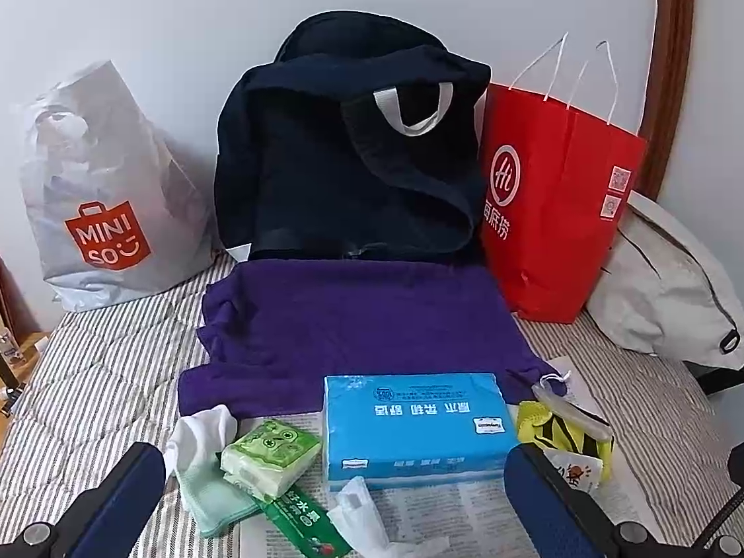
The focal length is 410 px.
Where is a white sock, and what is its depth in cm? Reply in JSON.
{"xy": [201, 439], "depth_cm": 30.5}
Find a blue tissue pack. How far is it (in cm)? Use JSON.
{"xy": [417, 424], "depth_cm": 30.6}
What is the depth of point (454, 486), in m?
0.327
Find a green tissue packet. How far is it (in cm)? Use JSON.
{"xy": [270, 456], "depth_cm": 29.1}
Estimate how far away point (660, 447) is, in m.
0.343
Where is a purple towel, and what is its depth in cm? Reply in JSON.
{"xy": [363, 327], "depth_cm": 47.2}
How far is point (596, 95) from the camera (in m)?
0.519
